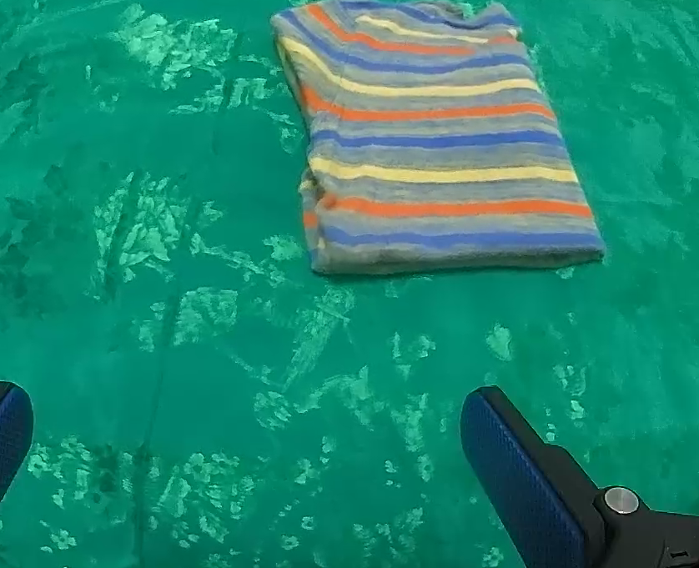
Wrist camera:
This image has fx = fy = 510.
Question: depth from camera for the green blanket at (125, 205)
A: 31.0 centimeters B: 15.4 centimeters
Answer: A

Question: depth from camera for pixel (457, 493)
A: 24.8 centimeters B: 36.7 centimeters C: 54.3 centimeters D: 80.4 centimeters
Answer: A

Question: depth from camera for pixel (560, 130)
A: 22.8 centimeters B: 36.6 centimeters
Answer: B

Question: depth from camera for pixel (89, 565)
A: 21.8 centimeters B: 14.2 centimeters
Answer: A

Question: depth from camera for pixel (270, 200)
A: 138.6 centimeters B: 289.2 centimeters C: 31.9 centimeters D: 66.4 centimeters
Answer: C

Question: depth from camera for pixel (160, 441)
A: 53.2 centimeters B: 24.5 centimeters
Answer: B

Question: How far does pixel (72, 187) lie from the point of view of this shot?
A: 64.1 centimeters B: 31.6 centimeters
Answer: B

